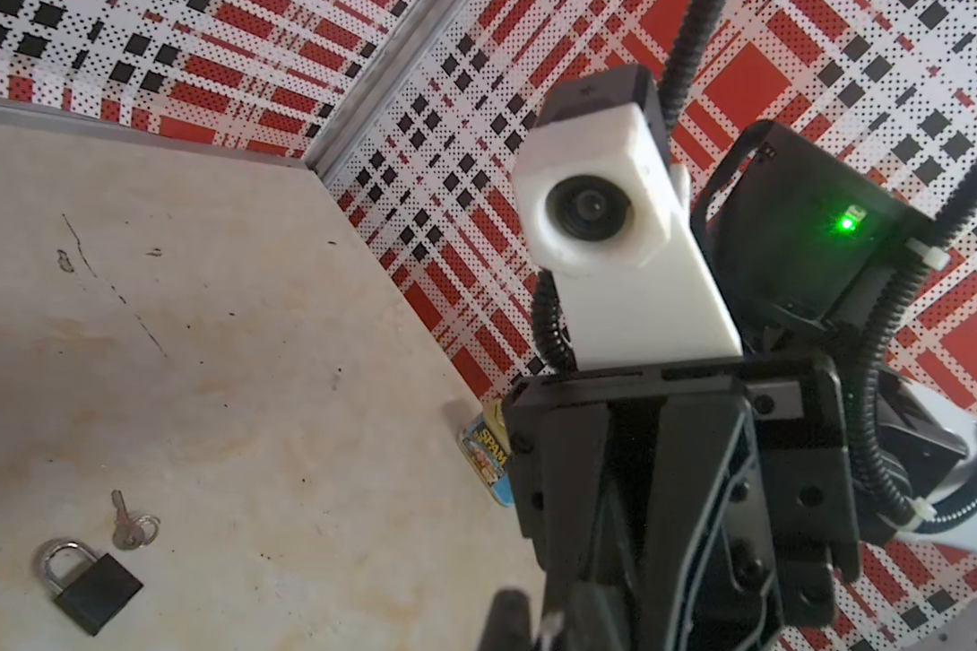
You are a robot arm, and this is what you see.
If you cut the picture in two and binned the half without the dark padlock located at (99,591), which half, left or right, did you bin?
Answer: right
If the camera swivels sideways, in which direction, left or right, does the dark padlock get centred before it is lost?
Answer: left
